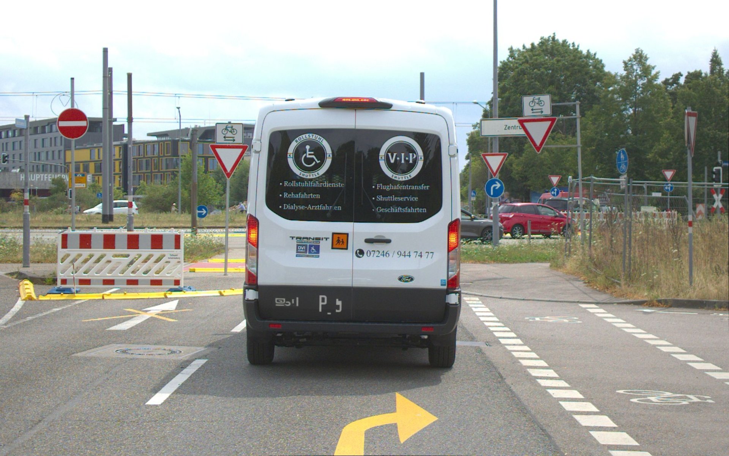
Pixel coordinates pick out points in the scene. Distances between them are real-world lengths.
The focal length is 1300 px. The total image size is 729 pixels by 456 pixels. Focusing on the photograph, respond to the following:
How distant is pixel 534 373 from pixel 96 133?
14.4 m

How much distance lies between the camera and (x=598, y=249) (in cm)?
2620

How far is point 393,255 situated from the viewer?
1120 cm

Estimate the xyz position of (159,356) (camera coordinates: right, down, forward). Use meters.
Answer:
(-2.11, 1.37, 13.51)

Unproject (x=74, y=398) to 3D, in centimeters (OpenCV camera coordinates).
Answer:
(-232, 141, 1051)

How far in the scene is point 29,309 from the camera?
62.6ft

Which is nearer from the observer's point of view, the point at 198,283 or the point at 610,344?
the point at 610,344

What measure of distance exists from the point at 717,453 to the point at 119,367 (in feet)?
20.1

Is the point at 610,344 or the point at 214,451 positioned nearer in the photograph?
the point at 214,451

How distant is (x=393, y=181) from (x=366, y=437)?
307cm

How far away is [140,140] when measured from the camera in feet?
102

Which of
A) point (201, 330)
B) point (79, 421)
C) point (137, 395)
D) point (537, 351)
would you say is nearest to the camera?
point (79, 421)

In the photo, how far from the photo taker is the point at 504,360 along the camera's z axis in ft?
44.5

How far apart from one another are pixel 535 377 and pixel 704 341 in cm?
455

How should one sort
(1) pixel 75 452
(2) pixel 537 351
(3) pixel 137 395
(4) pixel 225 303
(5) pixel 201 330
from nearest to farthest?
1. (1) pixel 75 452
2. (3) pixel 137 395
3. (2) pixel 537 351
4. (5) pixel 201 330
5. (4) pixel 225 303

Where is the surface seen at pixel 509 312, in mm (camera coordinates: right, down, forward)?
(2233, 1333, 19677)

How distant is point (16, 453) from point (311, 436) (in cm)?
193

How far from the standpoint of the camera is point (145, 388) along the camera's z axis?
11090mm

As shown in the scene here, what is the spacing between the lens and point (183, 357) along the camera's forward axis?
43.7 ft

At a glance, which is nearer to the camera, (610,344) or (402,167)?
(402,167)

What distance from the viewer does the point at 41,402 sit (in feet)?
33.2

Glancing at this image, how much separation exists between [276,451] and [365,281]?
3136 mm

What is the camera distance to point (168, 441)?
8.56 m
